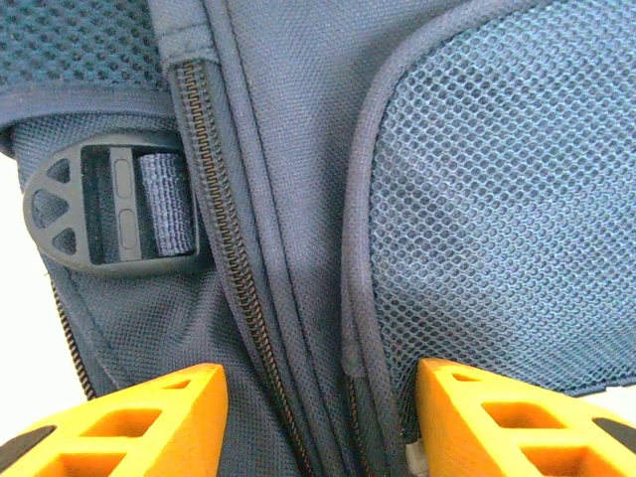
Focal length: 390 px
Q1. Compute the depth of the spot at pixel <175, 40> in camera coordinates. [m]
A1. 0.09 metres

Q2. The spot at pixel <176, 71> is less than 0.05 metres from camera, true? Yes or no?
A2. no

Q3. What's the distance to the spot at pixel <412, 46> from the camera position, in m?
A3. 0.09 metres

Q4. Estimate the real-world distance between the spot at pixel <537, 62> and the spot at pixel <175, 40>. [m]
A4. 0.08 metres

